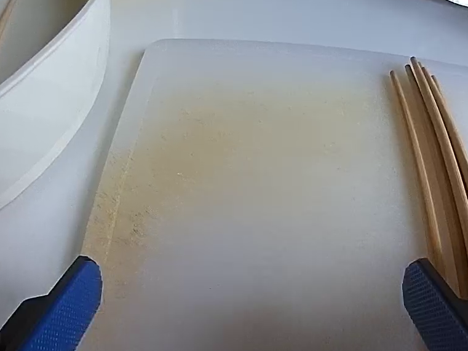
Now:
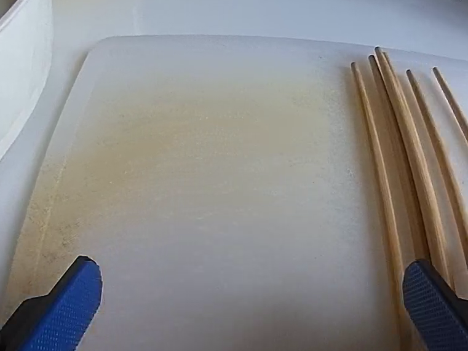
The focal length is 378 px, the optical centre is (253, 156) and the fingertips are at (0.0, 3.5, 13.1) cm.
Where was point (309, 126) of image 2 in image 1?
[356, 129]
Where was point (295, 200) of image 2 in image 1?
[347, 196]
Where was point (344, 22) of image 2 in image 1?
[379, 32]
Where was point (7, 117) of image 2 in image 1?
[71, 112]
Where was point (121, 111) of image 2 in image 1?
[182, 109]
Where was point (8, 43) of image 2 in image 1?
[80, 40]
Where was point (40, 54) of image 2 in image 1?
[102, 52]
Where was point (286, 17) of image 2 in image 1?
[327, 26]
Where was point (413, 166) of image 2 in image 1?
[449, 169]
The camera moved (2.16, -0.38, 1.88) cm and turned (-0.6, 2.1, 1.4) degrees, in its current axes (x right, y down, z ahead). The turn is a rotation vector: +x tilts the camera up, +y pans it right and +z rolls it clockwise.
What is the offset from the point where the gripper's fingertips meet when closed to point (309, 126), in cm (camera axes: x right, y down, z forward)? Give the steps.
Same point in image 1: (356, 129)
Lens distortion: small
Without the rotation = (356, 129) rotated by (0.6, -2.1, -1.4) degrees = (341, 123)
Parallax in x = 341 - 309 = 32 px
Pixels from centre = 341 - 253 = 88 px
Depth = (focal length * move right - pixels from centre * move ahead) / parallax = (378 * 2.16 - 88 * 1.88) / 32 = (816.48 - 165.44) / 32 = 651.04 / 32 = 20.3 cm
Right of the camera = (x - centre x) * depth / focal length = (309 - 253) * 20.3 / 378 = 3.0 cm
Down from the camera = (y - centre y) * depth / focal length = (126 - 156) * 20.3 / 378 = -1.6 cm
From the fingertips = (right, down, depth) - fingertips = (3.0, -1.6, 20.3) - (0.0, 3.5, 13.1) = (3.0, -5.1, 7.2) cm
If I closed now, would that point be between the fingertips? no
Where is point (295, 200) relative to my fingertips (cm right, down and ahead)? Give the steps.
Same point in image 1: (347, 196)
Lens distortion: small
Without the rotation = (347, 196) rotated by (0.6, -2.1, -1.4) degrees = (333, 190)
Parallax in x = 333 - 295 = 38 px
Pixels from centre = 333 - 253 = 80 px
Depth = (focal length * move right - pixels from centre * move ahead) / parallax = (378 * 2.16 - 80 * 1.88) / 38 = (816.48 - 150.4) / 38 = 666.08 / 38 = 17.5 cm
Right of the camera = (x - centre x) * depth / focal length = (295 - 253) * 17.5 / 378 = 1.9 cm
Down from the camera = (y - centre y) * depth / focal length = (200 - 156) * 17.5 / 378 = 2.0 cm
From the fingertips = (right, down, depth) - fingertips = (1.9, 2.0, 17.5) - (0.0, 3.5, 13.1) = (1.9, -1.5, 4.4) cm
If I closed now, would that point be between the fingertips? no
